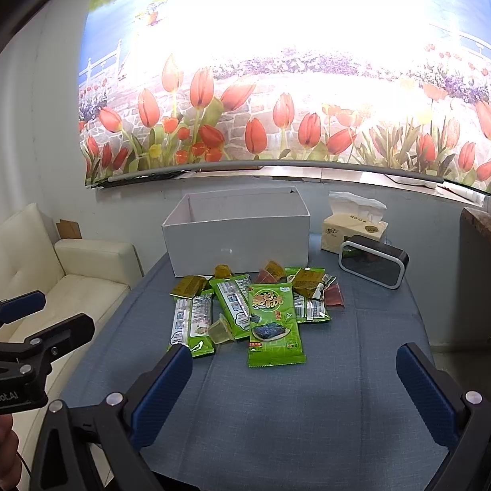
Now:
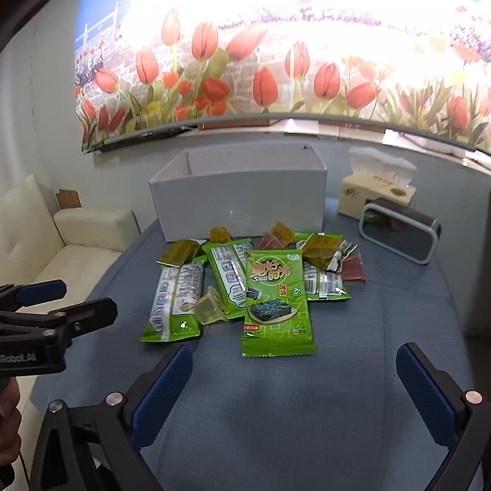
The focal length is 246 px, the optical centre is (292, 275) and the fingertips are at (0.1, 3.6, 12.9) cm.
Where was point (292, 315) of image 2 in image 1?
[286, 334]
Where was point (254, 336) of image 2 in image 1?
[257, 351]
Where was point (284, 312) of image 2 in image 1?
[280, 331]
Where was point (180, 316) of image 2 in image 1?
[197, 338]
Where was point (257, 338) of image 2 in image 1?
[260, 352]
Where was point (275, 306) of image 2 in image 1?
[273, 328]
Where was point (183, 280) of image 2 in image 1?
[196, 309]
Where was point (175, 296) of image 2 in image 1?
[191, 322]
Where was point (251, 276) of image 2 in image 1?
[253, 305]
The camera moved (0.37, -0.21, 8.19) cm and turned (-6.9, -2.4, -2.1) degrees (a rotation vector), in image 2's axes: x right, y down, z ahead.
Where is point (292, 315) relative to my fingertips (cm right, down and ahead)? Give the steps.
Same point in image 1: (286, 334)
Lens distortion: too large to triangulate
Depth by eye ≈ 26.2 cm
Right of the camera = (x - centre x) · depth / focal length = (292 - 292) · 26.2 / 246 = 0.0 cm
Down from the camera = (y - centre y) · depth / focal length = (315 - 275) · 26.2 / 246 = 4.3 cm
Offset = (right, down, depth) - fingertips = (0.0, 4.3, 26.2) - (0.1, 3.6, 12.9) = (-0.1, 0.7, 13.3) cm
Between the fingers? no
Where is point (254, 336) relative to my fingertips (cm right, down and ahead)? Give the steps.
Same point in image 1: (257, 351)
Lens distortion: too large to triangulate
Depth by eye ≈ 24.4 cm
Right of the camera ≈ -3.9 cm
Down from the camera ≈ 6.3 cm
Offset = (right, down, depth) - fingertips = (-3.9, 6.3, 24.4) - (0.1, 3.6, 12.9) = (-4.0, 2.7, 11.5) cm
Between the fingers? no
